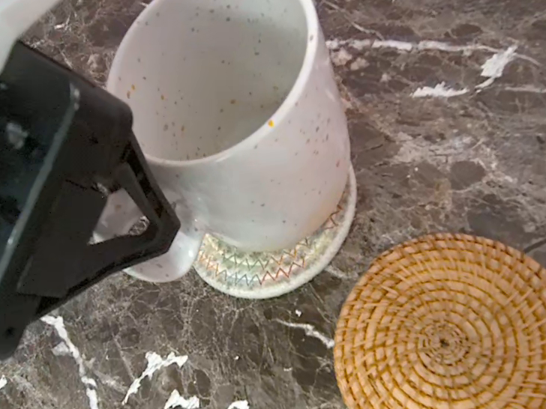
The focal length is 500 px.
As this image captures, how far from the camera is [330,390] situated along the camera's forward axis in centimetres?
24.1

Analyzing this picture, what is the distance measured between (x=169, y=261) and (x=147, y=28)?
0.095m

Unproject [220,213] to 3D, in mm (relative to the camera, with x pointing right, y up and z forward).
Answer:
(-22, -5, 213)

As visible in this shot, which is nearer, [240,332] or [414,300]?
[414,300]

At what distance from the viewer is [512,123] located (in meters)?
0.273

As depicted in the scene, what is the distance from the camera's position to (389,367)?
0.233m

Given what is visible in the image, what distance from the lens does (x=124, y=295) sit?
0.307 metres

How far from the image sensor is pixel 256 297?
275 mm

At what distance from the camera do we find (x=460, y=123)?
28.3 cm

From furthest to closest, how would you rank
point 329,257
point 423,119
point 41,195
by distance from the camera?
1. point 423,119
2. point 329,257
3. point 41,195

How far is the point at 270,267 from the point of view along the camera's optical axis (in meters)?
0.274

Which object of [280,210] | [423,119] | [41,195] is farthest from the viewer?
[423,119]

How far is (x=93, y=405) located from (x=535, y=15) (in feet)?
1.055

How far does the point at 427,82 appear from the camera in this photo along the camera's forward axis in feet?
0.989

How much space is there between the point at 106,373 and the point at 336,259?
149 mm

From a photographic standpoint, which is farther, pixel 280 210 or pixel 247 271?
pixel 247 271

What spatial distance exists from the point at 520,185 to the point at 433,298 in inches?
2.73

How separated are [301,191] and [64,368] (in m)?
0.191

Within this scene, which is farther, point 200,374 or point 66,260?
point 200,374

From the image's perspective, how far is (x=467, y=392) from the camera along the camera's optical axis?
0.711 feet

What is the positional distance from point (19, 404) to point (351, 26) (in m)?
0.304

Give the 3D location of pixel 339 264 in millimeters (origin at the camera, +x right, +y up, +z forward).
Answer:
(35, -32, 270)

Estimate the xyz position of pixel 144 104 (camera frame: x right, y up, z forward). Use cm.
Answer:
(-5.8, 4.0, 23.5)
